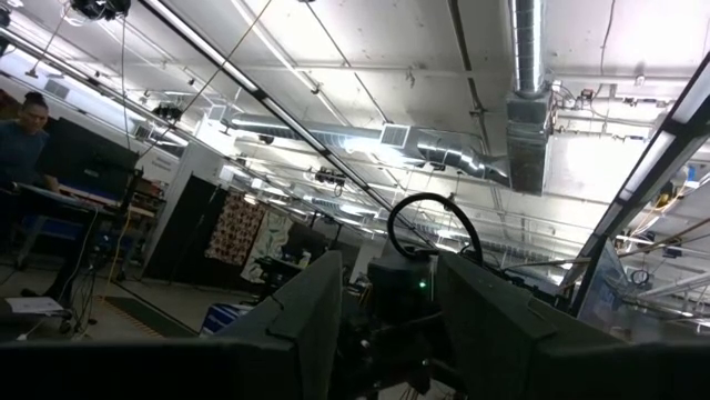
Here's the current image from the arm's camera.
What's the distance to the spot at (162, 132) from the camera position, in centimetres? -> 495.8 centimetres
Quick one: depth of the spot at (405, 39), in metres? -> 2.734 metres
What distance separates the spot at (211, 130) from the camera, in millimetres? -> 5013 millimetres
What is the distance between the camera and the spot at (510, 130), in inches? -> 107.3 inches
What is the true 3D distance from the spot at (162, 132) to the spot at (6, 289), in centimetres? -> 267.1 centimetres
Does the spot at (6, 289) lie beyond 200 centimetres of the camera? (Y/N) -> Y
